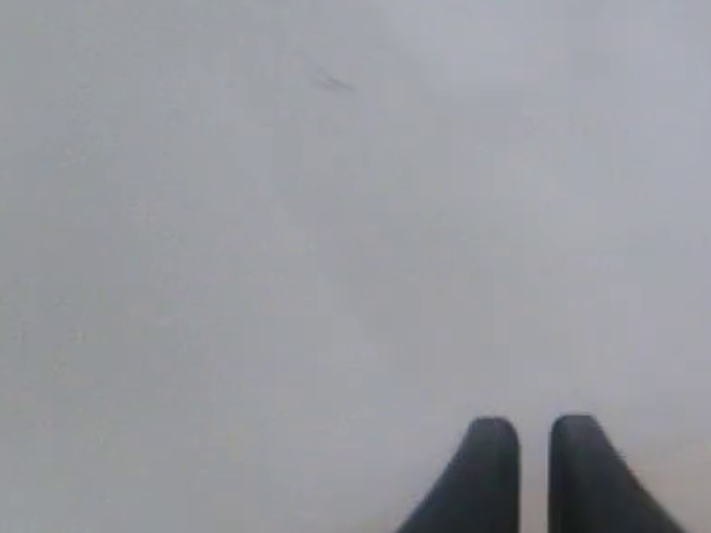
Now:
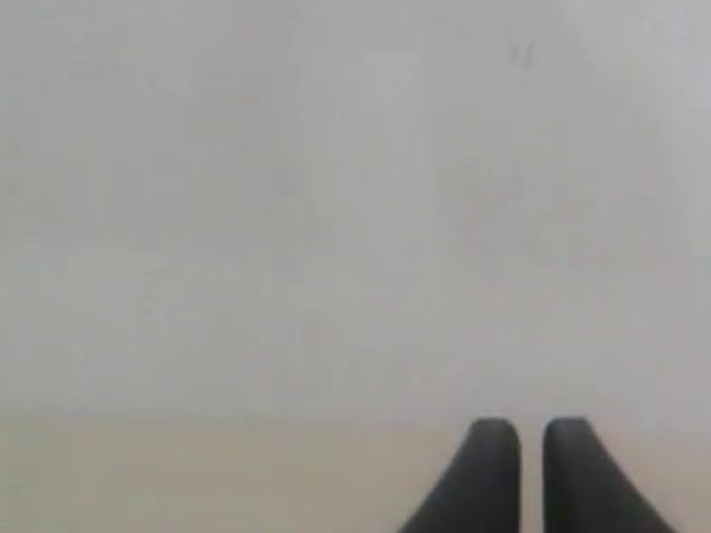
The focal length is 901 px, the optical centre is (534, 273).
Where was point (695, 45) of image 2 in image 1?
[502, 63]
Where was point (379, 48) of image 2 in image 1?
[161, 171]
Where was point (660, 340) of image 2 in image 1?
[559, 360]
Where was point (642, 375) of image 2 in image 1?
[551, 398]
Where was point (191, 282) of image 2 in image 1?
[44, 471]
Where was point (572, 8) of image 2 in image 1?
[359, 65]
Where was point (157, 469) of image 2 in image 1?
out of view
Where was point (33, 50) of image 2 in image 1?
out of view
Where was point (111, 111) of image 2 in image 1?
out of view
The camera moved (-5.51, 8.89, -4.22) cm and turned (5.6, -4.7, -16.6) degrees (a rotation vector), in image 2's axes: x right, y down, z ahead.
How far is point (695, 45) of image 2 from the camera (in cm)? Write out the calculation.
Match in image 1: (502, 63)
Lens distortion: small
Corrected for the turn = (502, 63) rotated by (-5.6, 4.7, 16.6) degrees = (623, 163)
Shift in y = 163 - 45 = 118 px
Pixels from centre = 163 - 273 = -110 px
Depth = (focal length * move down - pixels from centre * move ahead) / shift = (901 * 8.89 - (-110) * (-4.22)) / 118 = (8009.89 - 464.2) / 118 = 7545.69 / 118 = 63.9 cm
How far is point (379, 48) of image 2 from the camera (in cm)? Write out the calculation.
Match in image 1: (161, 171)
Lens distortion: small
Corrected for the turn = (161, 171) rotated by (-5.6, 4.7, 16.6) degrees = (278, 172)
Shift in y = 172 - 48 = 124 px
Pixels from centre = 172 - 273 = -101 px
Depth = (focal length * move down - pixels from centre * move ahead) / shift = (901 * 8.89 - (-101) * (-4.22)) / 124 = (8009.89 - 426.22) / 124 = 7583.67 / 124 = 61.2 cm
